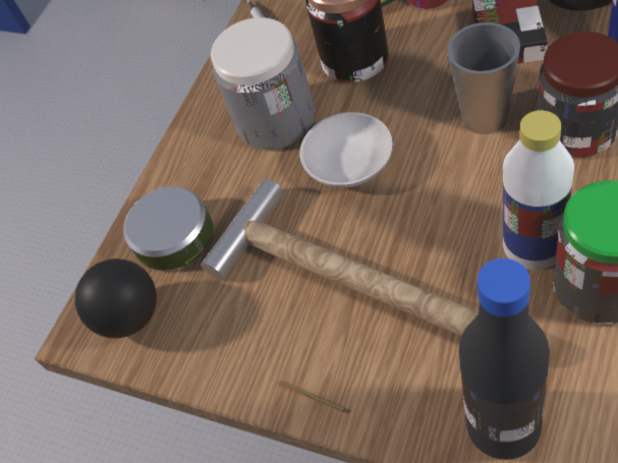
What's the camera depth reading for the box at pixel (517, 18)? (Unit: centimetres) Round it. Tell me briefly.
87 cm, roughly.
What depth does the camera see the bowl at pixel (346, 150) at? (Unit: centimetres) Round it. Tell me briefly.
84 cm or so.
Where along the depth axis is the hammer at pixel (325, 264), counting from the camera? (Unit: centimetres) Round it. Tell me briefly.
Looks like 75 cm.
